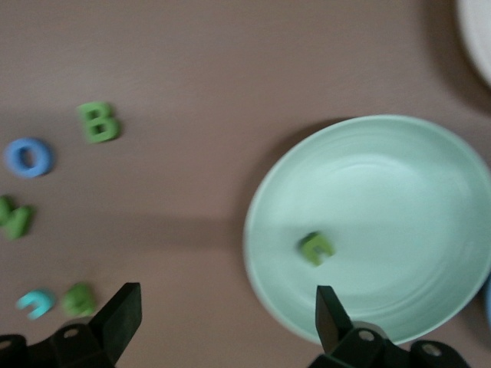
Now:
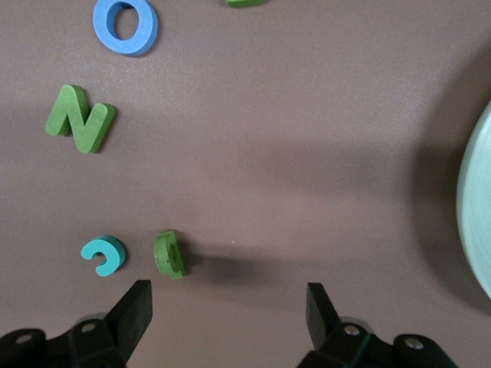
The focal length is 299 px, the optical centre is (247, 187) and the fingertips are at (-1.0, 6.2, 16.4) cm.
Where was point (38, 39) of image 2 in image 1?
out of view
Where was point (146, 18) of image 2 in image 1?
[42, 154]
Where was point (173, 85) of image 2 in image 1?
[67, 191]
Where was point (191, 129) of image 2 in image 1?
[84, 217]
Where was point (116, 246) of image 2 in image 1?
[42, 296]
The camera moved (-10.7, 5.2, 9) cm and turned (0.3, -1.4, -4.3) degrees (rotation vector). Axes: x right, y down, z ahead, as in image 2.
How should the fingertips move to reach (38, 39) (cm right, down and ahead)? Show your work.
Match in image 1: out of view, so can't triangulate
Depth by eye ~ 16.8 cm
Right of the camera ~ -11.9 cm
Down from the camera ~ -8.4 cm
From the fingertips = (right, down, depth) - fingertips = (-11.9, -8.4, 16.8) - (-1.0, 6.2, 16.4) = (-10.9, -14.6, 0.4) cm
If I closed now, would that point be between the fingertips? no
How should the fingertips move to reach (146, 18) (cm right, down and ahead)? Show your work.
Match in image 1: (42, 154)
Lens distortion: small
With the camera's turn undone = (42, 154) rotated by (-0.3, 1.4, 4.3) degrees = (56, 141)
Shift in y = 141 - 18 = 123 px
Pixels from centre = 141 - 187 = -46 px
Depth = (focal length * move down - pixels from centre * move ahead) / shift = (299 * 5.2 - (-46) * 9) / 123 = (1554.8 - (-414)) / 123 = 1968.8 / 123 = 16.0 cm
Right of the camera = (x - centre x) * depth / focal length = (146 - 247) * 16.0 / 299 = -5.4 cm
Down from the camera = (y - centre y) * depth / focal length = (18 - 187) * 16.0 / 299 = -9.0 cm
From the fingertips = (right, down, depth) - fingertips = (-5.4, -9.0, 16.0) - (-1.0, 6.2, 16.4) = (-4.4, -15.2, -0.4) cm
If I closed now, would that point be between the fingertips? no
